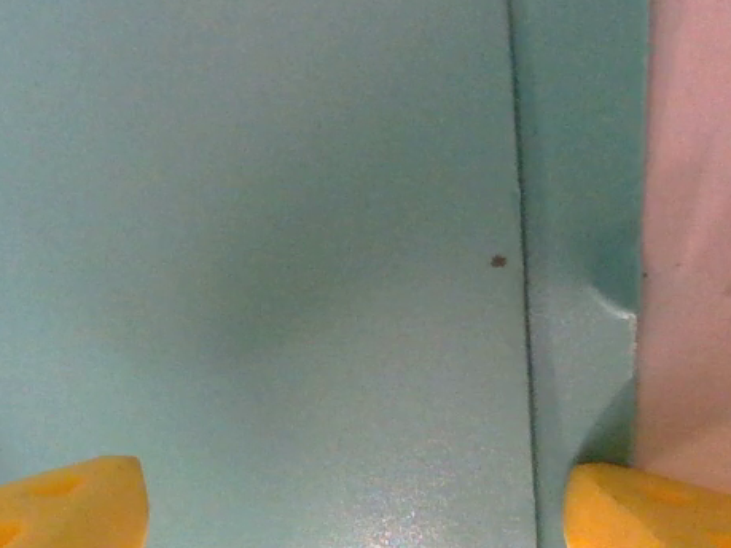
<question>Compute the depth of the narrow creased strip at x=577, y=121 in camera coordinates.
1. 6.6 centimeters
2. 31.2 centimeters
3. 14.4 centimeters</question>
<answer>1.</answer>
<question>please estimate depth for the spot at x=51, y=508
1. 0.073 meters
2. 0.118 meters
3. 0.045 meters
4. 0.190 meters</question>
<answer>1.</answer>
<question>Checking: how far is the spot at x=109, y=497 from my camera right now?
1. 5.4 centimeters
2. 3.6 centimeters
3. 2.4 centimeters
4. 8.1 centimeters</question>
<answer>4.</answer>
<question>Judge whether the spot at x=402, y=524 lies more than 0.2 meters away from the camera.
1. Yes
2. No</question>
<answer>2.</answer>
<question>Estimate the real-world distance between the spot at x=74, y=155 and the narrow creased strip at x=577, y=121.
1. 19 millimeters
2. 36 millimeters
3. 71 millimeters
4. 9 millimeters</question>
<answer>3.</answer>
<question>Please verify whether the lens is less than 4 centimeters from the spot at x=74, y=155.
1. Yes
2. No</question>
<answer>2.</answer>
